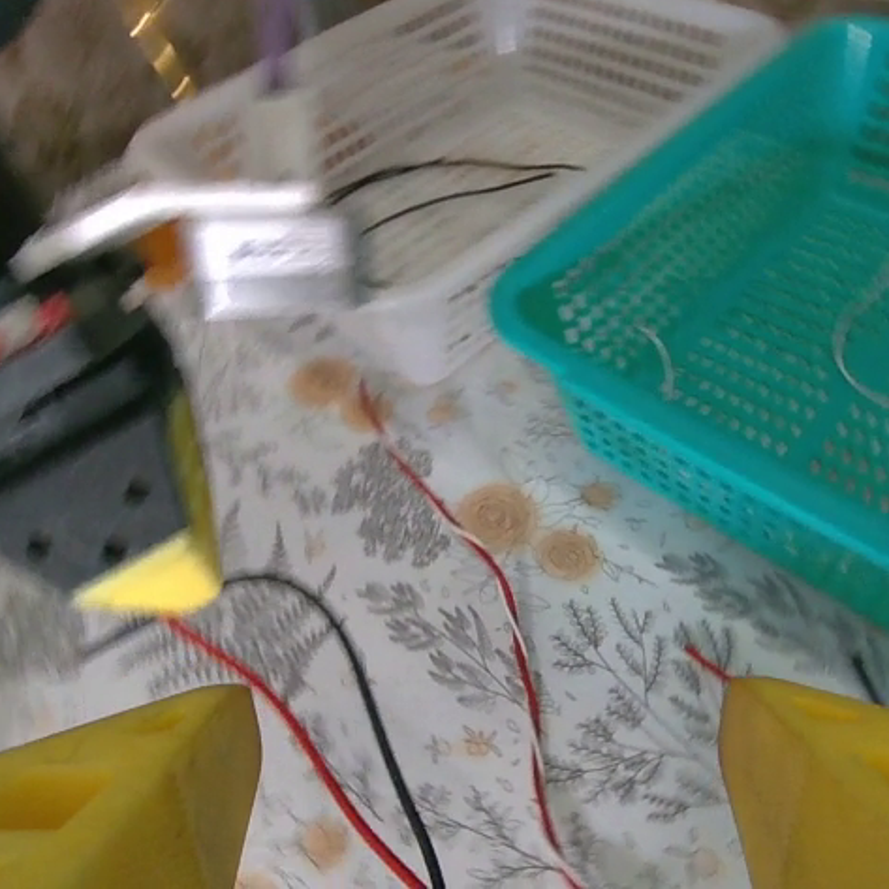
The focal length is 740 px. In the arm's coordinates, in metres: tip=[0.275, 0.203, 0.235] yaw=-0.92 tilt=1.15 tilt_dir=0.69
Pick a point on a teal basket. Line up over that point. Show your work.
Teal basket: pixel (807, 320)
Where the gripper would land: below the image
Error right in the image ≈ 0.177 m
Error up in the image ≈ 0.300 m
Image right, in the arm's axes = (cos(yaw), sin(yaw)) = (cos(-0.92), sin(-0.92)) = (0.606, -0.796)
Image up, in the arm's axes = (-sin(yaw), cos(yaw)) = (0.796, 0.606)
Move = error right · image right + error up · image up = 0.177 · (0.606, -0.796) + 0.300 · (0.796, 0.606) = (0.346, 0.041) m
Goal = tip + move = (0.275, 0.203) + (0.346, 0.041) = (0.621, 0.244) m
Distance to move = √(0.346² + 0.041²) = 0.348 m
Lined up to begin with (within 0.02 m)? 0.348 ≥ 0.02, so no
